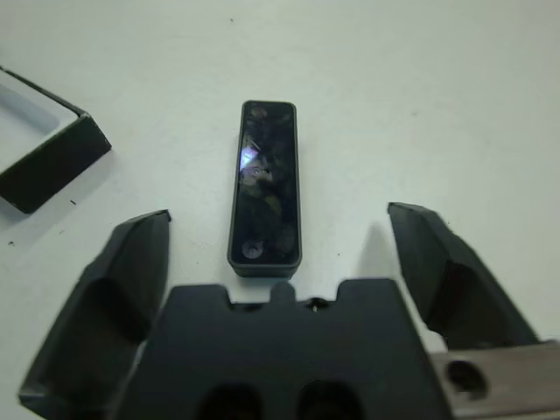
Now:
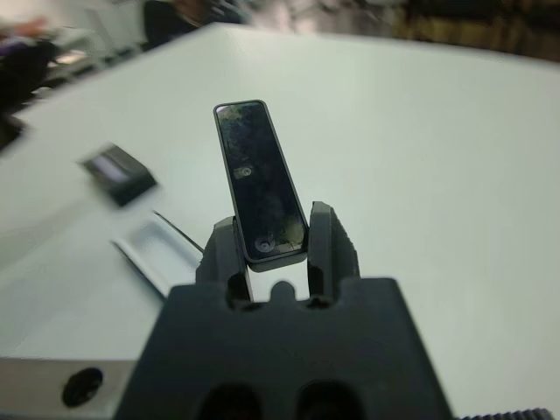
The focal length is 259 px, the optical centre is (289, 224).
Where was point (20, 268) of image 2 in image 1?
out of view
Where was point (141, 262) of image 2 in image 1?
out of view
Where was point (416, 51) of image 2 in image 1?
out of view
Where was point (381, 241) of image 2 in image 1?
[347, 102]
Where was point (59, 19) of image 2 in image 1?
out of view
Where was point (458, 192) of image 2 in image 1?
[430, 53]
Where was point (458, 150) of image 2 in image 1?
[424, 12]
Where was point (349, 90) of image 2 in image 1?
out of view
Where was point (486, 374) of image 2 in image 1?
[484, 243]
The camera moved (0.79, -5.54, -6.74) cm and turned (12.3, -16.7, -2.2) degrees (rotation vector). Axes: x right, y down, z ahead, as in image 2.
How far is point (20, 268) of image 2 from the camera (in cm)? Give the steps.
Match in image 1: out of view, so can't triangulate
Depth ≈ 27.4 cm
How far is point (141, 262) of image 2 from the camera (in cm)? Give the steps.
Match in image 1: out of view, so can't triangulate
Depth ≈ 22.6 cm
